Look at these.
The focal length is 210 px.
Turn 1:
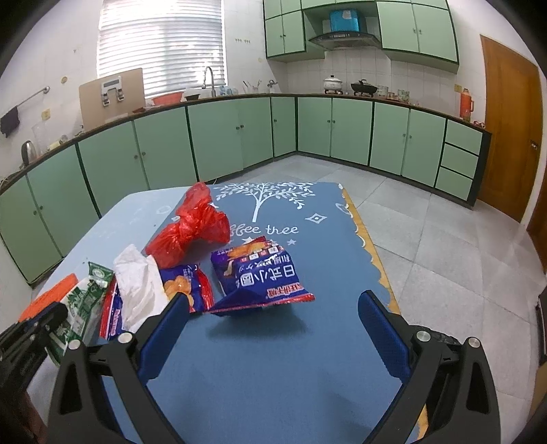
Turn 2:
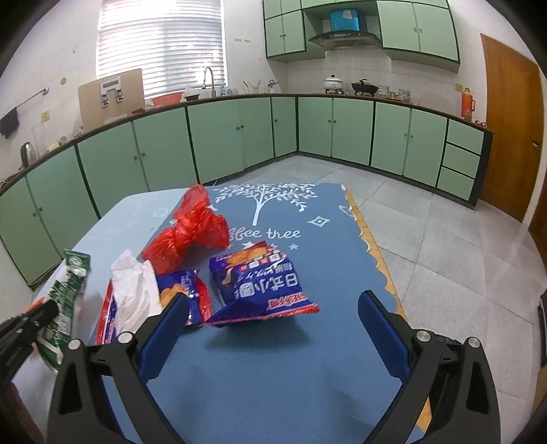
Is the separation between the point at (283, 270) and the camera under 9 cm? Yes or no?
No.
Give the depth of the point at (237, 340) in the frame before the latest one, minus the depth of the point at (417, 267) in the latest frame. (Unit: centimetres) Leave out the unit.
-69.8
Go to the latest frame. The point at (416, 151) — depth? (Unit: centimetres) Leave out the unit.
150.7
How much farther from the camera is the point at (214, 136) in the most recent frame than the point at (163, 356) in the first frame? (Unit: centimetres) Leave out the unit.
149.8
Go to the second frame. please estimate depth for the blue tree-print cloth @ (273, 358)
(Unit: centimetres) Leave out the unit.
14.9
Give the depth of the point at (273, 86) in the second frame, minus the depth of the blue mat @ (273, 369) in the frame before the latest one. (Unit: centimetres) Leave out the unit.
219.4
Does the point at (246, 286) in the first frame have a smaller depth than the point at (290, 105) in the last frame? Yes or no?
Yes.
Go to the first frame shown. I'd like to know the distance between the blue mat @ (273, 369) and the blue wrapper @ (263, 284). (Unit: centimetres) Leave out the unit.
7.3
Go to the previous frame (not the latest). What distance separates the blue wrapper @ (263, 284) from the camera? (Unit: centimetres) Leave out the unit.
16.9
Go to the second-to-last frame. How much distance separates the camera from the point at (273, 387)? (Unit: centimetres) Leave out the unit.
13.1
